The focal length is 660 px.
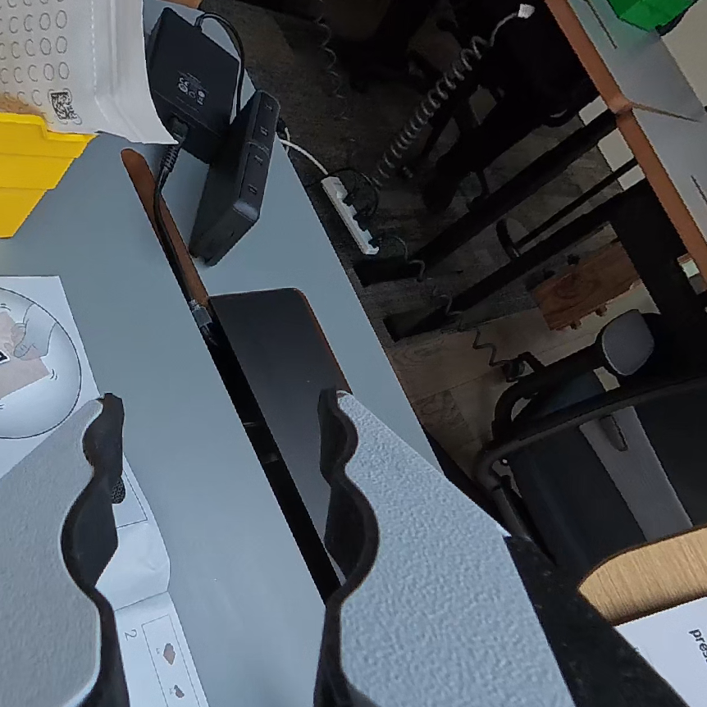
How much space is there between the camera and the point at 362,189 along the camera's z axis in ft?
6.28

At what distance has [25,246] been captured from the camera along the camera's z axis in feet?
1.19

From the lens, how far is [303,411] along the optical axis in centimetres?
46.1

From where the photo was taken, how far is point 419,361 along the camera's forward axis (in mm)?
2031

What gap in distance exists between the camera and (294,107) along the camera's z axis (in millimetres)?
2203

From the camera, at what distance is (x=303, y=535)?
0.42m
